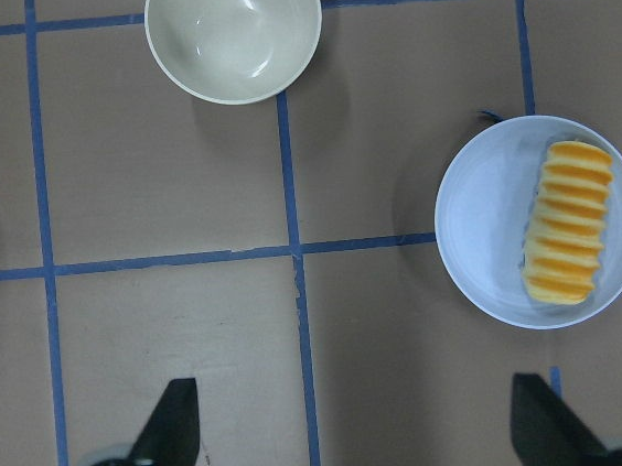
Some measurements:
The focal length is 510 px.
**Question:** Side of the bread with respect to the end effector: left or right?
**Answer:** Right.

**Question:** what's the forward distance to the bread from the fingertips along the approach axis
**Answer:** 12.1 inches.

